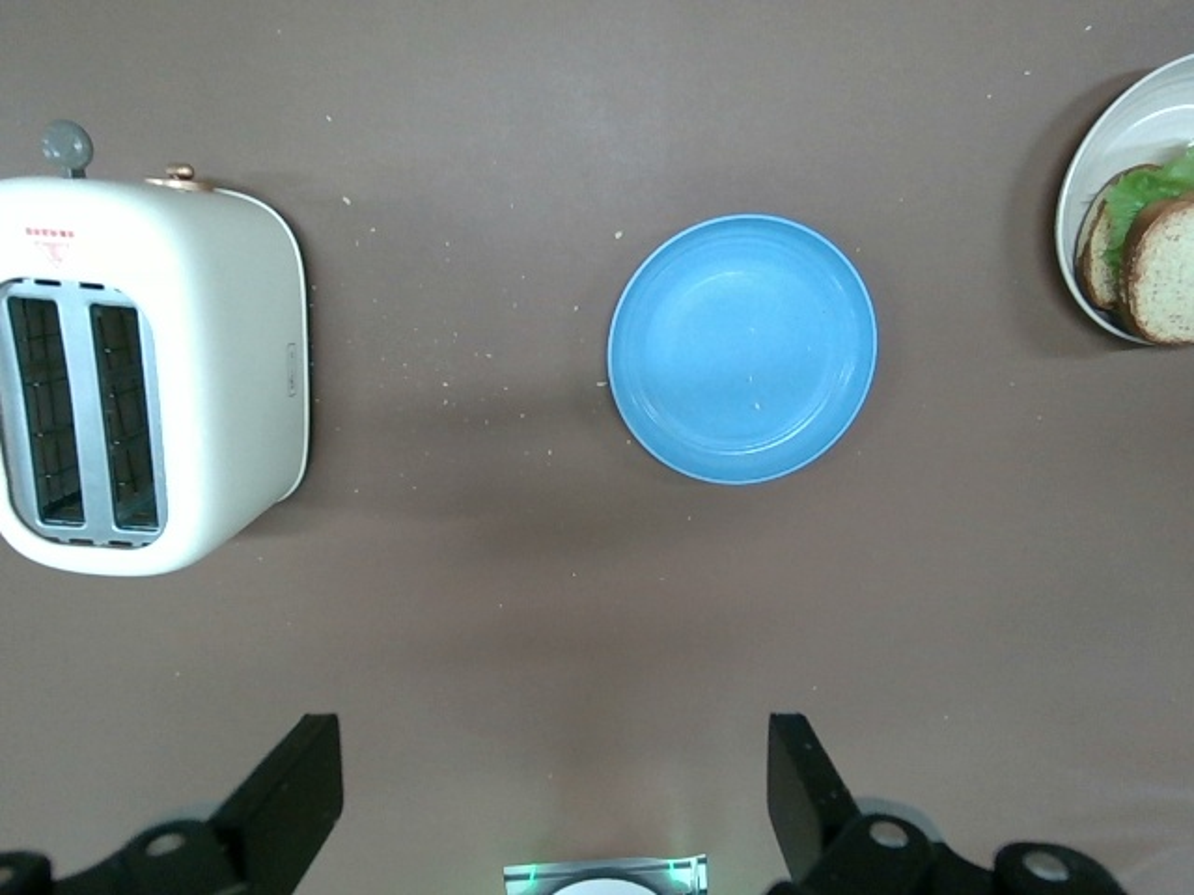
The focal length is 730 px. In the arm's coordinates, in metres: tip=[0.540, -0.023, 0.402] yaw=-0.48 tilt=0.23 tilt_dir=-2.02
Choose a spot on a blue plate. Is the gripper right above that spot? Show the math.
Blue plate: pixel (743, 340)
Going straight down, the gripper lands at: (585, 370)
Offset right in the picture: about 0.120 m
Offset up in the picture: about 0.022 m
Picture right, in the arm's axes = (cos(yaw), sin(yaw)) = (cos(-0.48), sin(-0.48)) = (0.887, -0.462)
Picture up, in the arm's axes = (-sin(yaw), cos(yaw)) = (0.462, 0.887)
Move = offset right * picture right + offset up * picture up = 0.120 * (0.887, -0.462) + 0.022 * (0.462, 0.887) = (0.117, -0.036) m
New position = tip + move = (0.540, -0.023) + (0.117, -0.036) = (0.657, -0.059) m
Distance to move = sqrt(0.117^2 + (-0.036)^2) = 0.122 m
Lined up (within 0.02 m)? 0.122 >= 0.02, so no
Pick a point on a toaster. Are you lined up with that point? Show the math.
Toaster: pixel (155, 409)
Going straight down, the gripper lands at: (585, 370)
Offset right in the picture: about -0.232 m
Offset up in the picture: about 0.016 m, after correcting for the viewing angle (in raw pixels, the point is below the landing spot)
Picture right, in the arm's axes = (cos(yaw), sin(yaw)) = (cos(-0.48), sin(-0.48)) = (0.887, -0.462)
Picture up, in the arm's axes = (-sin(yaw), cos(yaw)) = (0.462, 0.887)
Move = offset right * picture right + offset up * picture up = -0.232 * (0.887, -0.462) + 0.016 * (0.462, 0.887) = (-0.198, 0.121) m
New position = tip + move = (0.540, -0.023) + (-0.198, 0.121) = (0.342, 0.098) m
Distance to move = sqrt((-0.198)^2 + 0.121^2) = 0.232 m
Lined up (within 0.02 m)? 0.232 >= 0.02, so no
